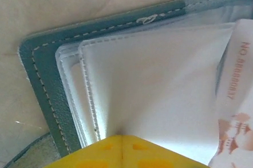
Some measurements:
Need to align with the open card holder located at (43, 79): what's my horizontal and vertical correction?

2.7 cm to the left, 3.3 cm up.

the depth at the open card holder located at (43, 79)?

~7.7 cm.

